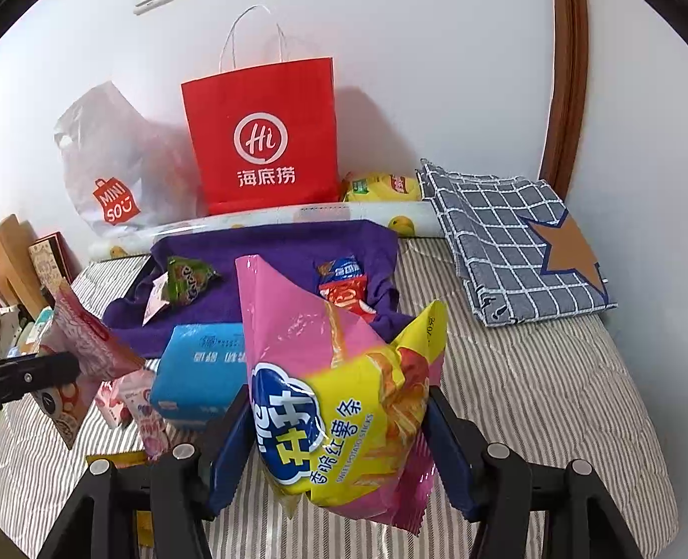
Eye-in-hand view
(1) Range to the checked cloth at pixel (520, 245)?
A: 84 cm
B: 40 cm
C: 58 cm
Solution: B
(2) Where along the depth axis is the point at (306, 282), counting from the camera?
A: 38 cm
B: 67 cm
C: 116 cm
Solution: A
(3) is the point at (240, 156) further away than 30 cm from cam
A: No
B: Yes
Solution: B
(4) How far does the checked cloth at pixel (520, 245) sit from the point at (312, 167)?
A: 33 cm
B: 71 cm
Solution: A
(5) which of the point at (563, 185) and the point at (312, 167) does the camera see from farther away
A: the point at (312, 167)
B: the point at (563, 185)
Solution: B
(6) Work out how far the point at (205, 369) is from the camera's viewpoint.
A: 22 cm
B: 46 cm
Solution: A
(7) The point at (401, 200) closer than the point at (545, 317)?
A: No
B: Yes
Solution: A
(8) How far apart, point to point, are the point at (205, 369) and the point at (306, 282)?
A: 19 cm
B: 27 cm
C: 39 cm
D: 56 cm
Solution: A
